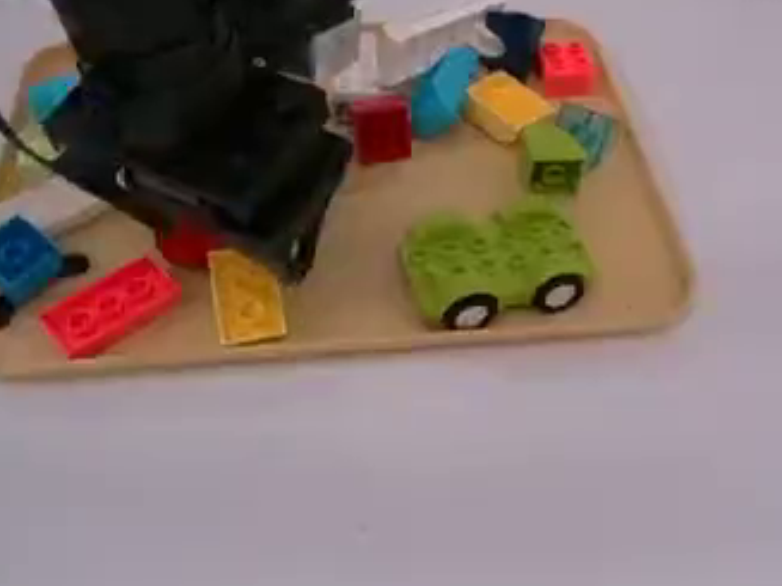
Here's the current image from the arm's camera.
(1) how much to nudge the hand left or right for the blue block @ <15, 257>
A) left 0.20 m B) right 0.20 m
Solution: A
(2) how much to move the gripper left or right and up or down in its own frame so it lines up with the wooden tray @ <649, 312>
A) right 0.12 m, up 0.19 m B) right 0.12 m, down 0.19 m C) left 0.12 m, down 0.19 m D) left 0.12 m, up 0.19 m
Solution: B
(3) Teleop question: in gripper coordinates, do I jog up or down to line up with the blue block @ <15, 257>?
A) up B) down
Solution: B
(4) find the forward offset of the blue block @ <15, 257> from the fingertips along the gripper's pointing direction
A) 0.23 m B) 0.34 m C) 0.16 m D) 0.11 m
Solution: B
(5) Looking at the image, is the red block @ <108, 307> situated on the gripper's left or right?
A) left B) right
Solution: A
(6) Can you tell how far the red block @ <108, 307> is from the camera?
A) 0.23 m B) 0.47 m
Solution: B
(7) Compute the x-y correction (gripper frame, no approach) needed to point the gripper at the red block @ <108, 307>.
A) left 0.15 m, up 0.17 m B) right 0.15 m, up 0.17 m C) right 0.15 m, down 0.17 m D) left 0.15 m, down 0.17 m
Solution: D
